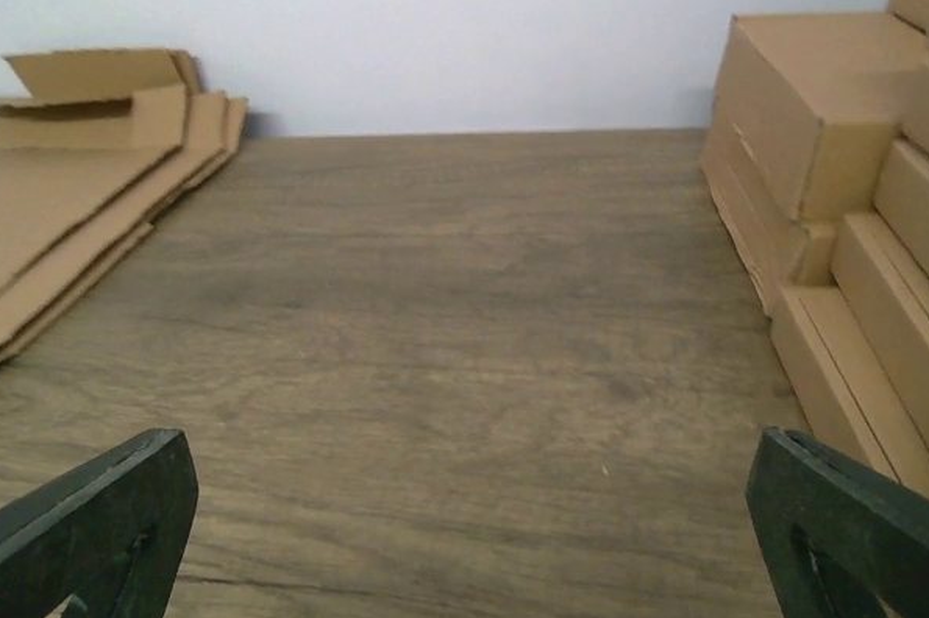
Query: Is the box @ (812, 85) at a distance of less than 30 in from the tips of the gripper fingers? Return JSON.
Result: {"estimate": true}
